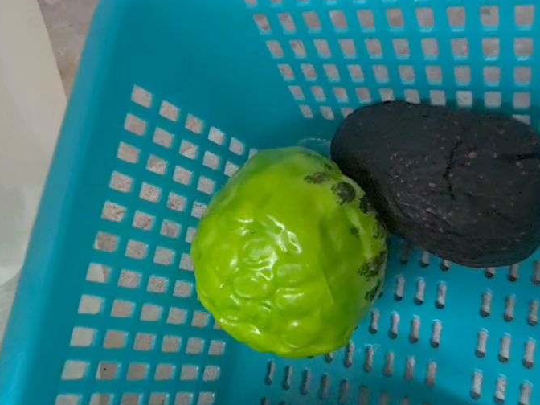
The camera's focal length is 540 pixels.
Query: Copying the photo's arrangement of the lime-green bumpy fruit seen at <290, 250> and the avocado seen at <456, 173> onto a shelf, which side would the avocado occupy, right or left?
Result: right
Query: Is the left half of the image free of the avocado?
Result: yes
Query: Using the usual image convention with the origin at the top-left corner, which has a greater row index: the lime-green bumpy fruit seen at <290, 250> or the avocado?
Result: the lime-green bumpy fruit
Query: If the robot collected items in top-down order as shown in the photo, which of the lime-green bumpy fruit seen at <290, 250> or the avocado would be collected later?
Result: the lime-green bumpy fruit
